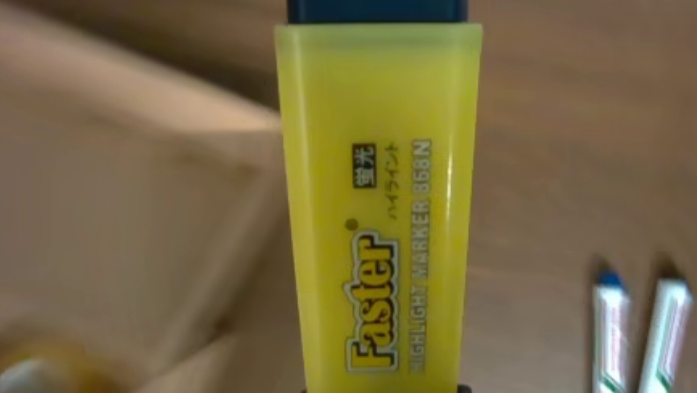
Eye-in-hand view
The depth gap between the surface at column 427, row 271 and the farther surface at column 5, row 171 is 26.8 centimeters.
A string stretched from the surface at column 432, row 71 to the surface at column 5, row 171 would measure 35.4 centimeters.
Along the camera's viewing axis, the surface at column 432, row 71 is 6.3 centimeters out.
